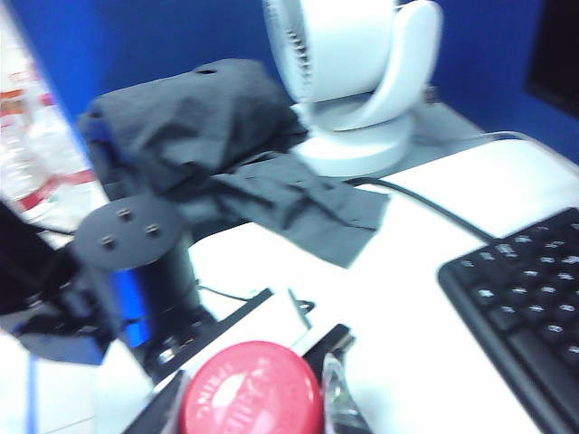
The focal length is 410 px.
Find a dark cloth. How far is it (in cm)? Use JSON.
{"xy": [200, 127], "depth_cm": 45.3}
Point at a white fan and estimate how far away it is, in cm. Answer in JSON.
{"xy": [362, 81], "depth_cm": 49.9}
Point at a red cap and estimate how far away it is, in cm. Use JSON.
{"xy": [251, 384], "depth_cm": 9.2}
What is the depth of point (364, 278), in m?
0.391
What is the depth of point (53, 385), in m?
0.365
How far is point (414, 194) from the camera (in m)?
0.463
